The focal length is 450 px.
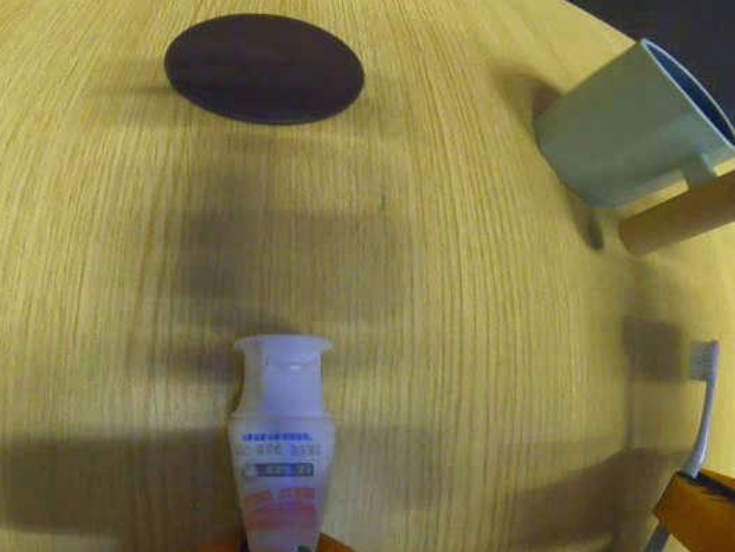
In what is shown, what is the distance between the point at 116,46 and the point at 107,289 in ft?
0.422

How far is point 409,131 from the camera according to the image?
181 millimetres

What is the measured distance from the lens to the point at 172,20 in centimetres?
16.0

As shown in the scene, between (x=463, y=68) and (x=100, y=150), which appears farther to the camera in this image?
(x=463, y=68)

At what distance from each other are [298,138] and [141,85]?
6.8 centimetres

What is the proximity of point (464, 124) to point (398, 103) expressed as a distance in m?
0.034

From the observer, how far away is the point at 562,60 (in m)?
0.272

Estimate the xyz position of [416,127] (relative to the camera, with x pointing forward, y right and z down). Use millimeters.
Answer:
(184, 24, -74)

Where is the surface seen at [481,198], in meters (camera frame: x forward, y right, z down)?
(0.184, 0.050, -0.039)

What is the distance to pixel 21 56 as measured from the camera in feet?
0.422

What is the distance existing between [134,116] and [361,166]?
8.9 cm

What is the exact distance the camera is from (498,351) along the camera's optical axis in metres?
0.163

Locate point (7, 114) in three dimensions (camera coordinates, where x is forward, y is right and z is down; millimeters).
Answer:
(120, -133, -82)

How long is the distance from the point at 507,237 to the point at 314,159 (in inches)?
3.44

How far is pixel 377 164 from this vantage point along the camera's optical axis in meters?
0.168

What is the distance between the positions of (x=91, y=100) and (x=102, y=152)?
0.031 m

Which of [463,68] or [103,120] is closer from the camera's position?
[103,120]

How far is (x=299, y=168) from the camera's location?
0.155m

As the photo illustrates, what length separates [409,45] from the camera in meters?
0.206

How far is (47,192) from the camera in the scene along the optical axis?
119mm
